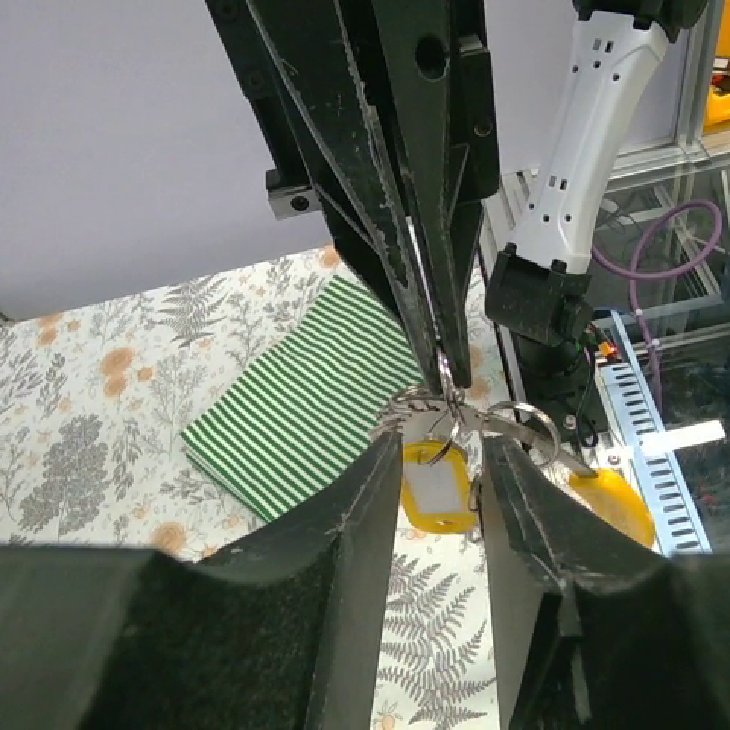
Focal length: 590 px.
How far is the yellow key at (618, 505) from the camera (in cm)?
18.1
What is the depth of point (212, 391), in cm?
69.1
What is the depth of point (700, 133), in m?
0.78
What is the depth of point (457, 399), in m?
0.16
